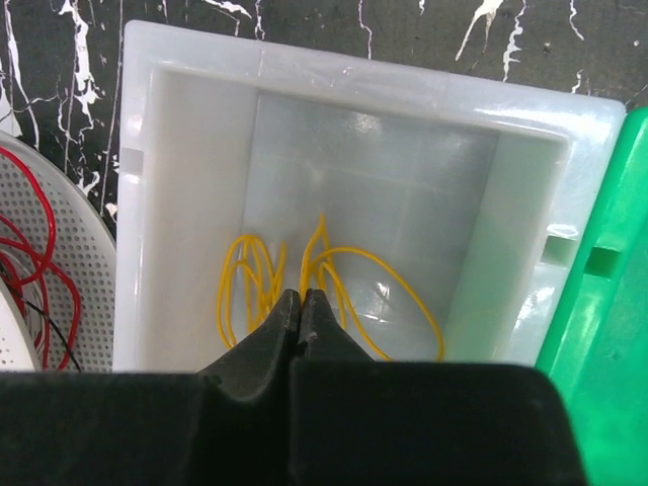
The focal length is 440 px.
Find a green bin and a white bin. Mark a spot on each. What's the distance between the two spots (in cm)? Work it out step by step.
Green bin: pixel (645, 359), depth ≈ 18.5 cm
White bin: pixel (446, 164), depth ≈ 17.7 cm
Gap in the image plane ≈ 11.9 cm
Depth gap = 18.5 - 17.7 = 0.8 cm
Straight-line distance = √(gap in the image plane² + depth gap²) = √(11.9² + 0.8²) = 11.9 cm
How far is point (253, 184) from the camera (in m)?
0.193
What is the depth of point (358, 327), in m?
0.203
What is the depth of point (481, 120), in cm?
10.2
